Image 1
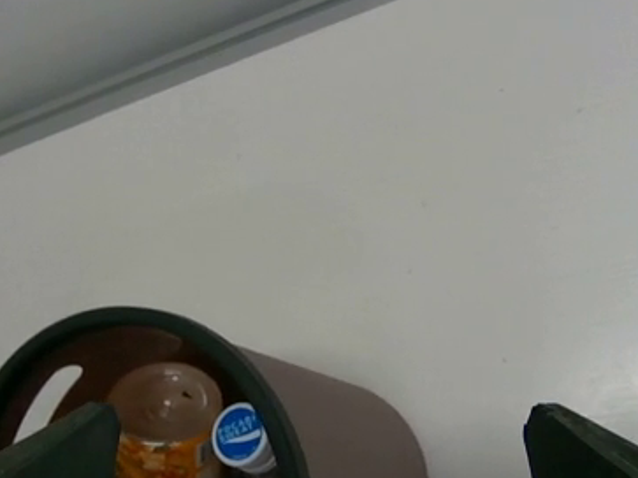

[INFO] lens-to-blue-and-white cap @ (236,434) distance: 309mm
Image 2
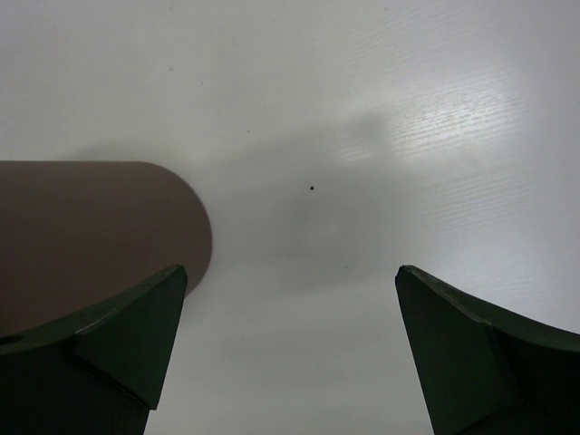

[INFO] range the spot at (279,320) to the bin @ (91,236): 218mm
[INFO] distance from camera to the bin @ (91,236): 210mm
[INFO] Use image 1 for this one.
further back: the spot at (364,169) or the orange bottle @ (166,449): the spot at (364,169)
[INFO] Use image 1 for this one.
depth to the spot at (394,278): 525mm
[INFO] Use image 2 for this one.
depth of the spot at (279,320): 377mm
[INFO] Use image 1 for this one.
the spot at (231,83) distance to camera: 639mm
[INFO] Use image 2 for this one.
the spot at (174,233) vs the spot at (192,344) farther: the spot at (192,344)
